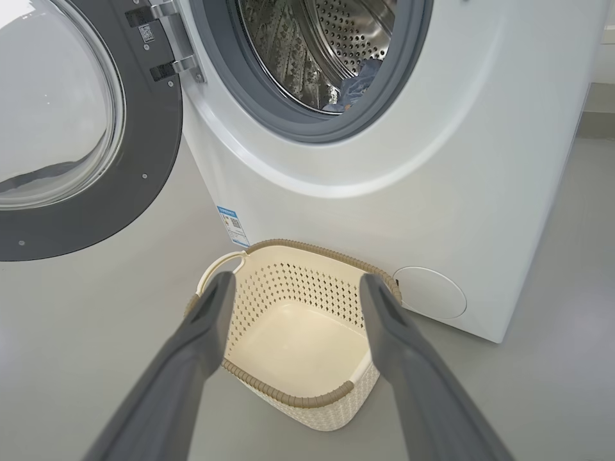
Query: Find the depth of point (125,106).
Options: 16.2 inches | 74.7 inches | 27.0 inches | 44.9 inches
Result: 16.2 inches
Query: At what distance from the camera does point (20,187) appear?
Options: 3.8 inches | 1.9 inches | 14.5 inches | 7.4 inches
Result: 14.5 inches
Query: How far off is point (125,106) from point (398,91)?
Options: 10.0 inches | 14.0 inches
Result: 14.0 inches
